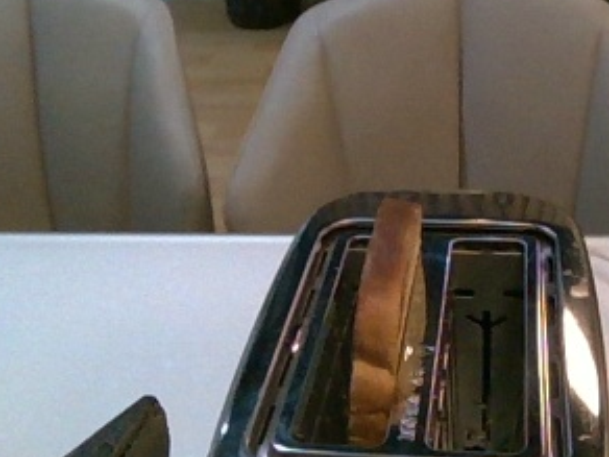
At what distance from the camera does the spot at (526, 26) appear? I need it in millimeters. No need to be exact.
878 mm

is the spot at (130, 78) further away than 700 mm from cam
yes

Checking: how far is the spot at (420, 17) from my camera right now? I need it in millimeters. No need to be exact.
898 mm

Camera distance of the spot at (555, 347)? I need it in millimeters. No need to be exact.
343 mm

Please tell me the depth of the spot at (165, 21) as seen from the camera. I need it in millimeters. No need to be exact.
979 mm

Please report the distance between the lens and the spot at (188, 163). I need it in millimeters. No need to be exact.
917 mm

